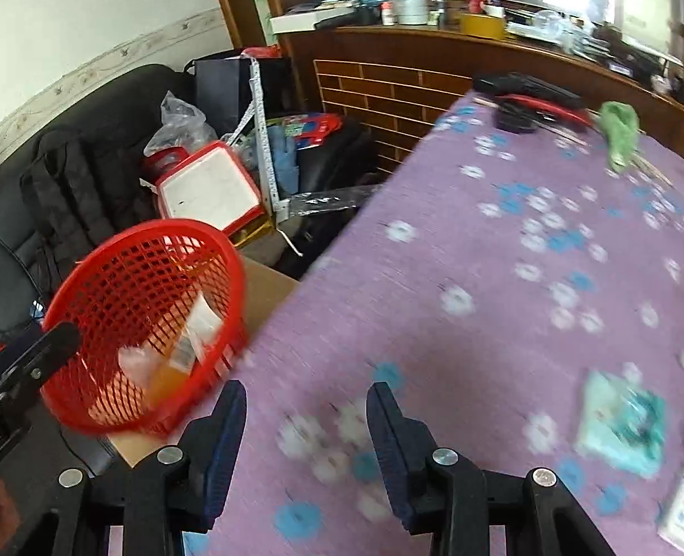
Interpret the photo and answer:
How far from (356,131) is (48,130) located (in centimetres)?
85.1

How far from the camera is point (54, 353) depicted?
0.125 meters

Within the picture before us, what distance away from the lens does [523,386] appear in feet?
0.643

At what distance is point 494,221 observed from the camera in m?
0.300

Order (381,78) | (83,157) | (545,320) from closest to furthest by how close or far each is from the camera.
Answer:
(545,320) < (83,157) < (381,78)

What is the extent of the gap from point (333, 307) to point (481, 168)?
0.248 metres

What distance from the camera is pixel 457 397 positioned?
19.8cm

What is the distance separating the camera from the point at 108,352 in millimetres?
301

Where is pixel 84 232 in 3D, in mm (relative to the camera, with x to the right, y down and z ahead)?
(-588, -118, 628)

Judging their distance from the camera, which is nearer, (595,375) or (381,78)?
(595,375)

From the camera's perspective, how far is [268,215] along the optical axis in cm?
74.0

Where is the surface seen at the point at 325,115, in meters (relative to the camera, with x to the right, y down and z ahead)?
(-0.040, -0.503, 0.982)

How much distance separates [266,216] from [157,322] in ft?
1.419

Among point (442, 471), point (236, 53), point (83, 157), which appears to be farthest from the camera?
point (236, 53)

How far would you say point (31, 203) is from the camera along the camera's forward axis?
56.3 cm

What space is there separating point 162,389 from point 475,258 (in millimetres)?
319

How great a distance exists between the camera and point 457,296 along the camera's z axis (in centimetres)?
24.8

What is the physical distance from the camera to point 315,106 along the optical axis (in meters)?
1.118

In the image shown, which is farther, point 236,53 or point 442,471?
point 236,53

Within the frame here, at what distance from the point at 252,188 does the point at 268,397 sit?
59.4 cm

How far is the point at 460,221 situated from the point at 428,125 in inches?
27.20

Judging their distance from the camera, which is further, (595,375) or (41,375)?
(595,375)

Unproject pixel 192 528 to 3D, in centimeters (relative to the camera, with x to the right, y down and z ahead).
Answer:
(-3.3, 5.7, 5.7)
